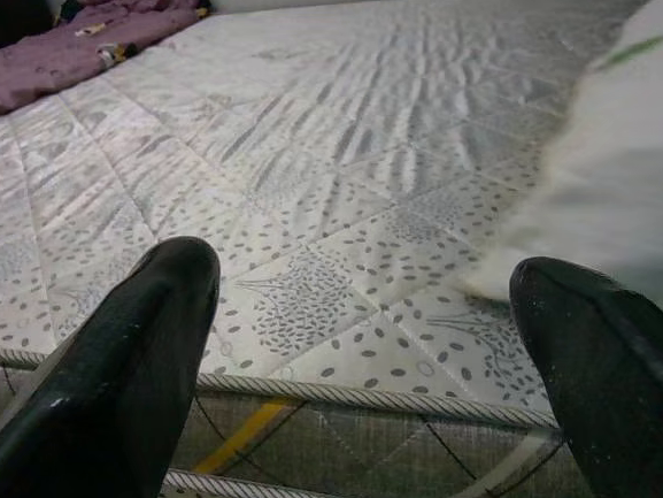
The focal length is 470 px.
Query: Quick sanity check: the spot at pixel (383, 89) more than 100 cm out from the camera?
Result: No
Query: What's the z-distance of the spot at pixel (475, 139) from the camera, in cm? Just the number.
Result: 52
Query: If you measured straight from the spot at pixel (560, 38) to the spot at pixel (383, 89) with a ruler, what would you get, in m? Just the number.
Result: 0.37
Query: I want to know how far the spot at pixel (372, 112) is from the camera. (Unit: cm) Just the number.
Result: 62
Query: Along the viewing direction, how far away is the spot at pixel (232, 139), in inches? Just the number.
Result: 23
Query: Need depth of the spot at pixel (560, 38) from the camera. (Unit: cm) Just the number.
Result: 81
